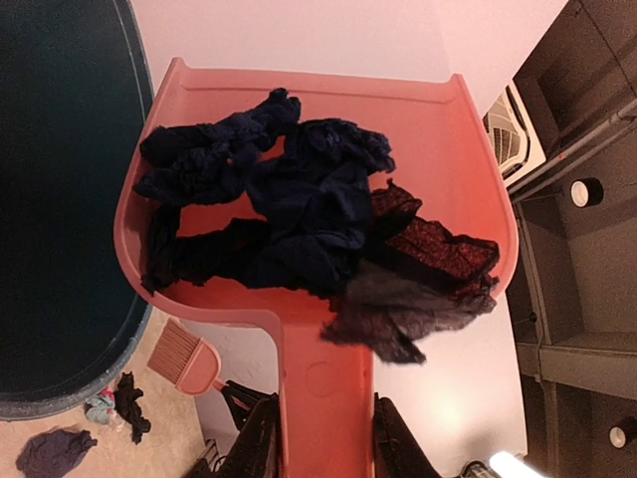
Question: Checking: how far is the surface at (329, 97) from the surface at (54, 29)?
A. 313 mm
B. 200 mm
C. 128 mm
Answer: B.

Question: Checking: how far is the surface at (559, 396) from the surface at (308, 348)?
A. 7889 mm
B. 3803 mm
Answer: B.

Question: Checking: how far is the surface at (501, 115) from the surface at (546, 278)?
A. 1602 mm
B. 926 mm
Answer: A.

